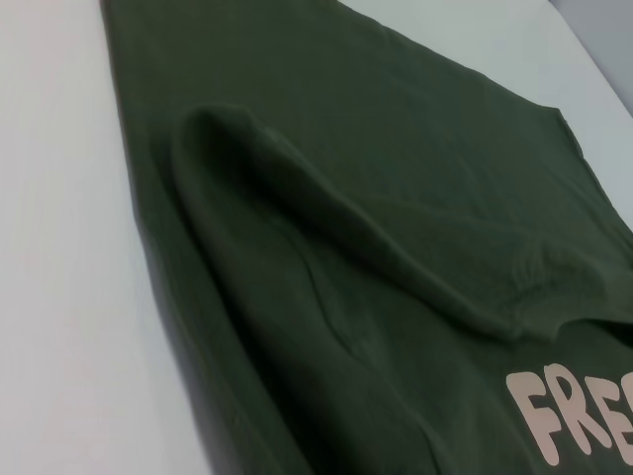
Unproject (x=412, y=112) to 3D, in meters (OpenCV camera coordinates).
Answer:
(0.073, -0.091, 0.427)

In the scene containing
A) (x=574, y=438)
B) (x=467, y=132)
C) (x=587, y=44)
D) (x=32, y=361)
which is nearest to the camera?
(x=32, y=361)

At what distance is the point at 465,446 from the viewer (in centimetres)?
24.1

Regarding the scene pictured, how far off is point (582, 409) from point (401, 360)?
10.4 cm

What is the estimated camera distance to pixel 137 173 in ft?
0.753

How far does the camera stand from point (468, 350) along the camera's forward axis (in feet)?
0.925

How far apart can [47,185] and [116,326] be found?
5.5 centimetres

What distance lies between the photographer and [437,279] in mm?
302

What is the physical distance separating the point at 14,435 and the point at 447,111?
1.285 ft

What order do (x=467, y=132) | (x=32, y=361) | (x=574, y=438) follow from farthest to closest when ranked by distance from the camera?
(x=467, y=132) → (x=574, y=438) → (x=32, y=361)

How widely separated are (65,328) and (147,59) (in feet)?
0.481

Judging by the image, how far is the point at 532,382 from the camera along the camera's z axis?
284 mm

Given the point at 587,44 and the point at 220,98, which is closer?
the point at 220,98

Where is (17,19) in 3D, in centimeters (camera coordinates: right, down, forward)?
(-11.6, -8.8, 24.0)

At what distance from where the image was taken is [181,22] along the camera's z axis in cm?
31.3

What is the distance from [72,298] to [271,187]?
0.108 m

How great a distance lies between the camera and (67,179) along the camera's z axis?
20.9cm

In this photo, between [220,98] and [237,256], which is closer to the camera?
[237,256]

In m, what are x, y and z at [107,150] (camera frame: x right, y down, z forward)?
(-0.076, -0.034, 0.228)

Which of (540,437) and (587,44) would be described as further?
(587,44)

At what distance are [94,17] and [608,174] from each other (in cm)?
56.5

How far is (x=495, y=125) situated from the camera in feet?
1.683

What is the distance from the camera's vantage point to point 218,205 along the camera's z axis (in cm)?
24.3
